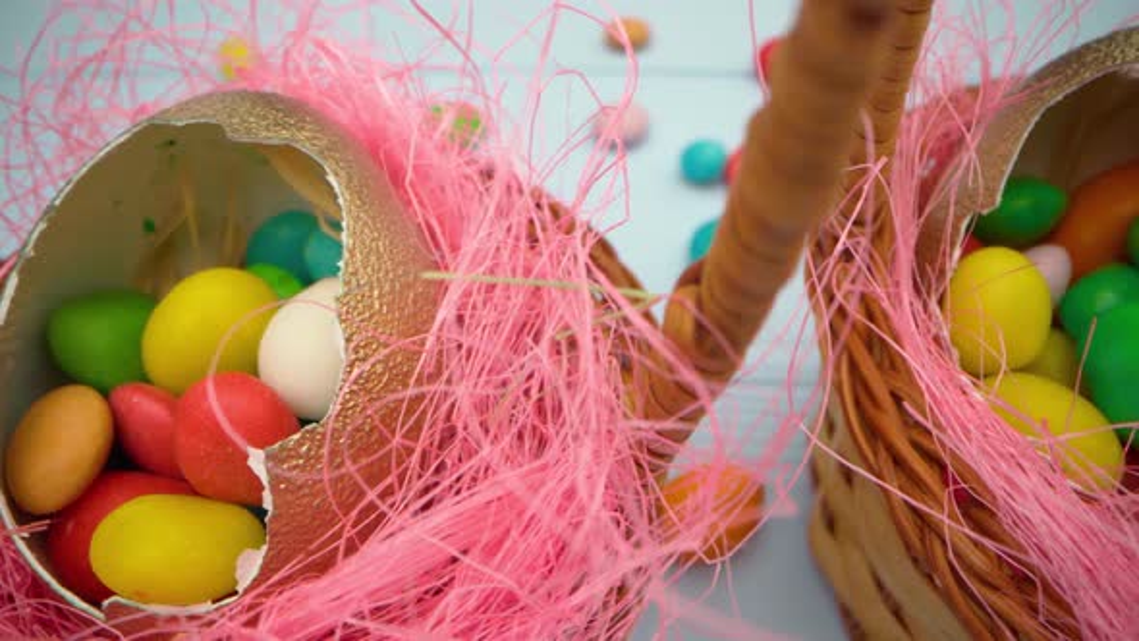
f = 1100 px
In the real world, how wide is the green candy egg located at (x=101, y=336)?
1.1 cm
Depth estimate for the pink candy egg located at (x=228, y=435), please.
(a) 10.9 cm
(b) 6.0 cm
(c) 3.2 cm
(a) 10.9 cm
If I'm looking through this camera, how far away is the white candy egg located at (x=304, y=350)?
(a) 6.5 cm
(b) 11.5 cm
(b) 11.5 cm
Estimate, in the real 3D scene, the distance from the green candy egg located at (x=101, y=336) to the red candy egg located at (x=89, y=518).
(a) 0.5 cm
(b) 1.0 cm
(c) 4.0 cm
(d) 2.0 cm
(d) 2.0 cm
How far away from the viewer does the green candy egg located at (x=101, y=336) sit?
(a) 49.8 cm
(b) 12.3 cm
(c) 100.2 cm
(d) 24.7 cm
(b) 12.3 cm
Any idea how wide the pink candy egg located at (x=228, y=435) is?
1.3 cm
